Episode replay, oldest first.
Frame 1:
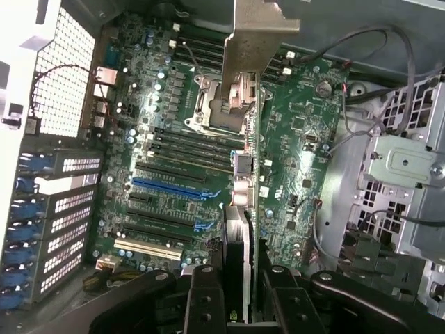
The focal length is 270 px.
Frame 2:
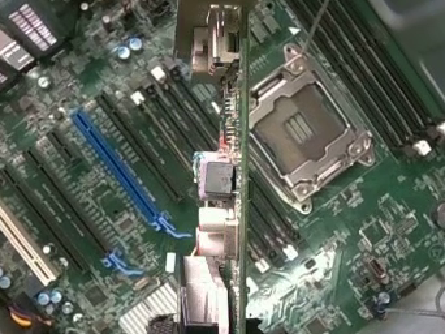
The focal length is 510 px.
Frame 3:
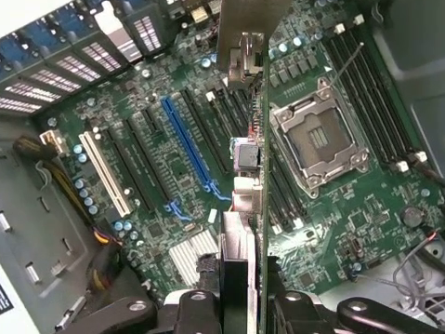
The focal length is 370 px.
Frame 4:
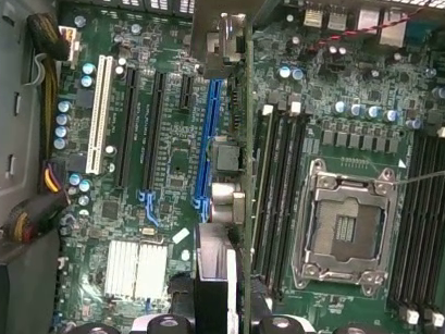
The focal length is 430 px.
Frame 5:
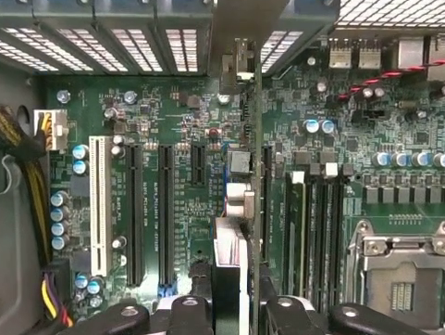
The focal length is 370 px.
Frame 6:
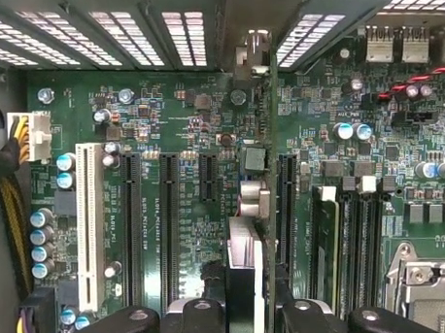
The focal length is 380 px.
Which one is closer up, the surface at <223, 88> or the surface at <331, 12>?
The surface at <331, 12>
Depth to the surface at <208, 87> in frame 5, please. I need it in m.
0.229 metres
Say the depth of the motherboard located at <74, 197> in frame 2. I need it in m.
0.343 metres
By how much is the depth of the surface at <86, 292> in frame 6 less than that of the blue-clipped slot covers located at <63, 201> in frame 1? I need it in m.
0.076 metres
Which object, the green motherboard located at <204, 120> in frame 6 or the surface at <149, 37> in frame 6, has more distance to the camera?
The green motherboard located at <204, 120> in frame 6
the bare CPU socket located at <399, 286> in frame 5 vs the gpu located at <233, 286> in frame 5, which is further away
The bare CPU socket
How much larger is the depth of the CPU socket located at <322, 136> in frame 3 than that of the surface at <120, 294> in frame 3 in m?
0.072 metres
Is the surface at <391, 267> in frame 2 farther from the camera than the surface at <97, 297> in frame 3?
Yes
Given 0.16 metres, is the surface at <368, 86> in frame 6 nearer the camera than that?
No
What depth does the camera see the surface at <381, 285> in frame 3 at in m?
0.379 metres
